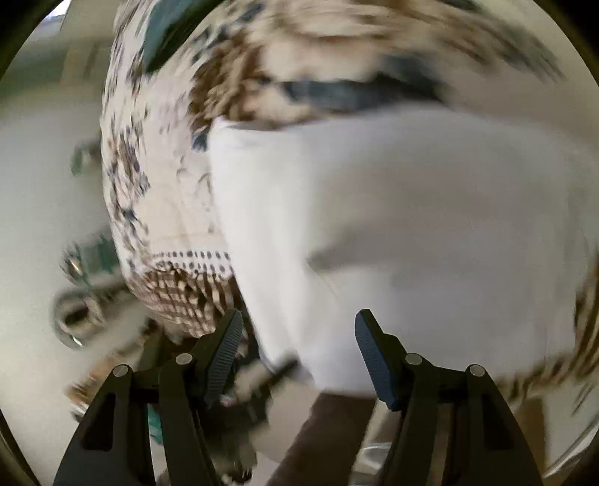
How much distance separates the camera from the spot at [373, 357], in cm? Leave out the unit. 9
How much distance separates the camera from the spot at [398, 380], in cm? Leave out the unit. 7
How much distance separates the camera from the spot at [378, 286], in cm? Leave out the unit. 21
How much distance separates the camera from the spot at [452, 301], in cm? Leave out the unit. 18
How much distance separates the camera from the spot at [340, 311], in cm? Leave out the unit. 23
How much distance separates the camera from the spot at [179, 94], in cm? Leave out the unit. 30
